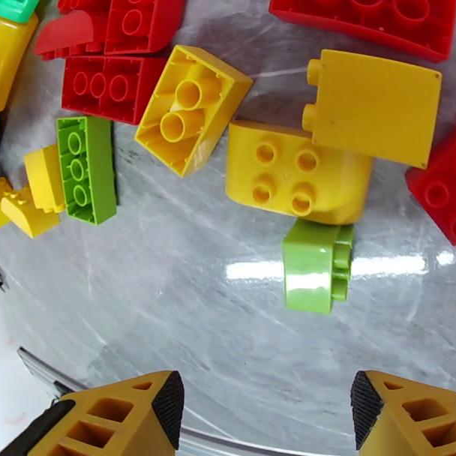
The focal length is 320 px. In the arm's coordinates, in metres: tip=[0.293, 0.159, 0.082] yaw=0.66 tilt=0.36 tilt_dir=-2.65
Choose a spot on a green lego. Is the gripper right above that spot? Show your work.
Green lego: at (317, 250)
Going straight down, the gripper lands at: (307, 310)
Offset right in the image ≈ 0.001 m
Offset up in the image ≈ 0.028 m
Image right, in the arm's axes = (cos(yaw), sin(yaw)) = (cos(0.66), sin(0.66)) = (0.790, 0.613)
Image up, in the arm's axes = (-sin(yaw), cos(yaw)) = (-0.613, 0.790)
Move = offset right × image right + offset up × image up = 0.001 × (0.790, 0.613) + 0.028 × (-0.613, 0.790) = (-0.016, 0.023) m
New position = tip + move = (0.293, 0.159) + (-0.016, 0.023) = (0.277, 0.182) m
Length of the move = √((-0.016)² + 0.023²) = 0.028 m
Lined up (within 0.02 m)? 0.028 ≥ 0.02, so no
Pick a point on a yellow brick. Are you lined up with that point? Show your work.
Yellow brick: at (376, 108)
Going straight down, the gripper lands at: (307, 310)
Offset right in the image ≈ 0.019 m
Offset up in the image ≈ 0.079 m
Image right, in the arm's axes = (cos(yaw), sin(yaw)) = (cos(0.66), sin(0.66)) = (0.790, 0.613)
Image up, in the arm's axes = (-sin(yaw), cos(yaw)) = (-0.613, 0.790)
Move = offset right × image right + offset up × image up = 0.019 × (0.790, 0.613) + 0.079 × (-0.613, 0.790) = (-0.033, 0.074) m
New position = tip + move = (0.293, 0.159) + (-0.033, 0.074) = (0.260, 0.233) m
Length of the move = √((-0.033)² + 0.074²) = 0.081 m
Lined up (within 0.02 m)? 0.081 ≥ 0.02, so no
